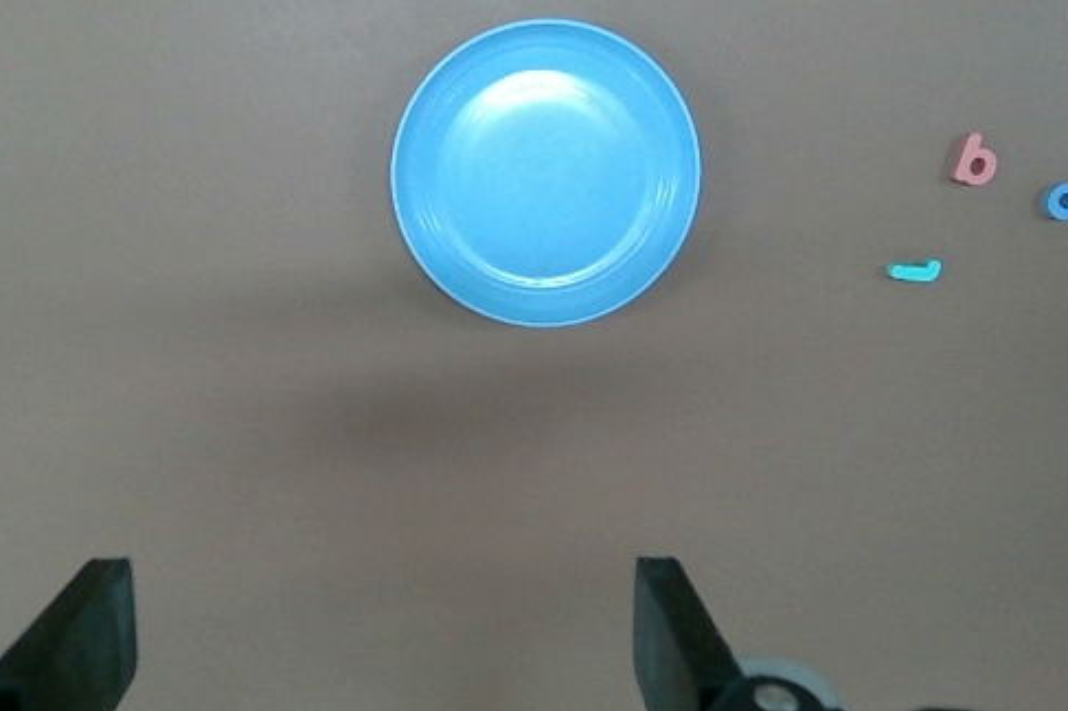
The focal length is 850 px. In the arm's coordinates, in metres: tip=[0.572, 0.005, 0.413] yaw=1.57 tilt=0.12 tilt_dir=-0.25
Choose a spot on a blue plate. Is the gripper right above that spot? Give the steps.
Blue plate: pixel (544, 163)
Where the gripper would land: (442, 227)
Gap right in the image ≈ 0.067 m
Gap up in the image ≈ 0.040 m
Image right, in the arm's axes = (cos(yaw), sin(yaw)) = (cos(1.57), sin(1.57)) = (0.001, 1.000)
Image up, in the arm's axes = (-sin(yaw), cos(yaw)) = (-1.000, 0.001)
Move = gap right × image right + gap up × image up = 0.067 × (0.001, 1.000) + 0.040 × (-1.000, 0.001) = (-0.040, 0.067) m
Target = tip + move = (0.572, 0.005) + (-0.040, 0.067) = (0.532, 0.072) m
Length of the move = √((-0.040)² + 0.067²) = 0.078 m
Lined up (within 0.02 m)? 0.078 ≥ 0.02, so no
